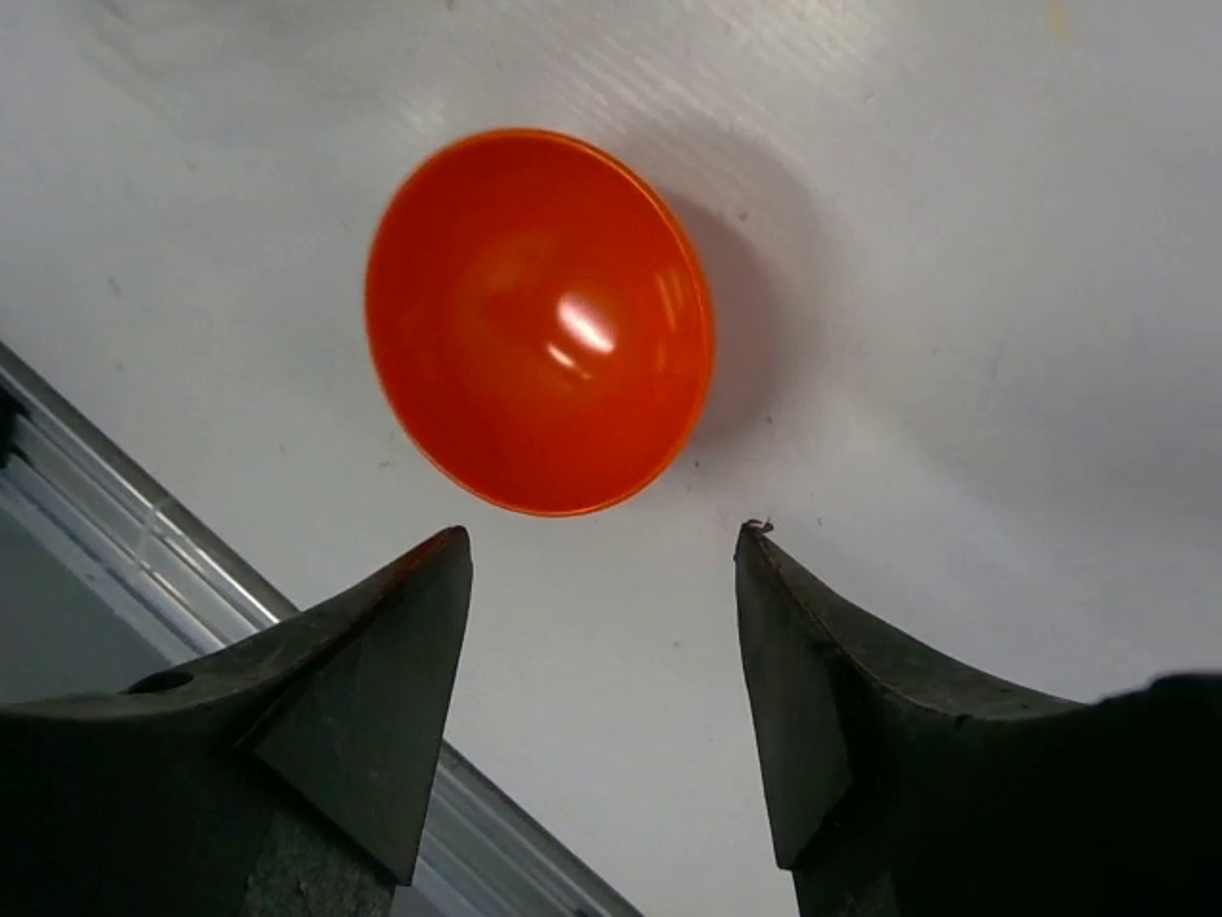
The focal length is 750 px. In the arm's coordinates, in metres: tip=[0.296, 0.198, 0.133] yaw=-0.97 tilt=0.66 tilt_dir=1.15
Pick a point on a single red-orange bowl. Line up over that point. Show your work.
Single red-orange bowl: pixel (541, 321)
Spot straight below the gripper: (749, 400)
Gap right in the picture: about -0.069 m
Gap up in the picture: about 0.025 m
Picture right, in the arm's axes = (cos(yaw), sin(yaw)) = (cos(-0.97), sin(-0.97)) = (0.565, -0.825)
Picture up, in the arm's axes = (-sin(yaw), cos(yaw)) = (0.825, 0.565)
Move = gap right * picture right + gap up * picture up = -0.069 * (0.565, -0.825) + 0.025 * (0.825, 0.565) = (-0.018, 0.071) m
Goal = tip + move = (0.296, 0.198) + (-0.018, 0.071) = (0.278, 0.269) m
Length of the move = sqrt((-0.018)^2 + 0.071^2) = 0.073 m
Lined up already (within 0.02 m)? 0.073 >= 0.02, so no
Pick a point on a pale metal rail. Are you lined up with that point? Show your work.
Pale metal rail: pixel (134, 526)
Spot straight below the gripper: (749, 400)
Gap right in the picture: about -0.334 m
Gap up in the picture: about -0.101 m
Picture right, in the arm's axes = (cos(yaw), sin(yaw)) = (cos(-0.97), sin(-0.97)) = (0.565, -0.825)
Picture up, in the arm's axes = (-sin(yaw), cos(yaw)) = (0.825, 0.565)
Move = gap right * picture right + gap up * picture up = -0.334 * (0.565, -0.825) + (-0.101) * (0.825, 0.565) = (-0.272, 0.218) m
Goal = tip + move = (0.296, 0.198) + (-0.272, 0.218) = (0.024, 0.416) m
Length of the move = sqrt((-0.272)^2 + 0.218^2) = 0.349 m
Lined up (within 0.02 m)? 0.349 >= 0.02, so no
